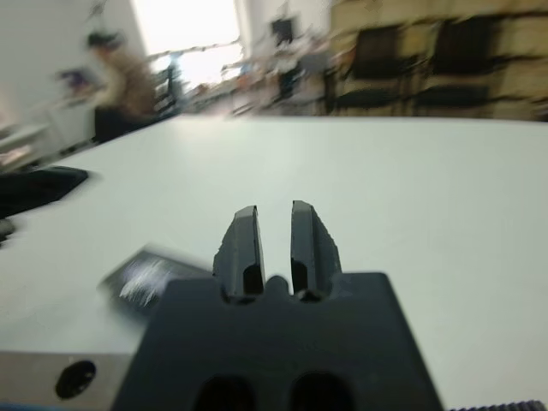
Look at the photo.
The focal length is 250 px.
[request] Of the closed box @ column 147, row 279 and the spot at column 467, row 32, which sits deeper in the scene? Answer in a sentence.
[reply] The farther one is the spot at column 467, row 32.
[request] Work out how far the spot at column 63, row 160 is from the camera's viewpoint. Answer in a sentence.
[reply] I'd estimate 68.3 cm.
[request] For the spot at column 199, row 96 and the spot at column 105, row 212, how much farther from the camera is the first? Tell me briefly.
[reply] About 342.3 cm.
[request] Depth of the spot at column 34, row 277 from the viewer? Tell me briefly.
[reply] About 29.2 cm.
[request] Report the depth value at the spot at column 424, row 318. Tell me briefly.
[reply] Estimated at 19.1 cm.
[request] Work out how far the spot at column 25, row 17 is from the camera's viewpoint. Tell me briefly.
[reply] Estimated at 218.2 cm.
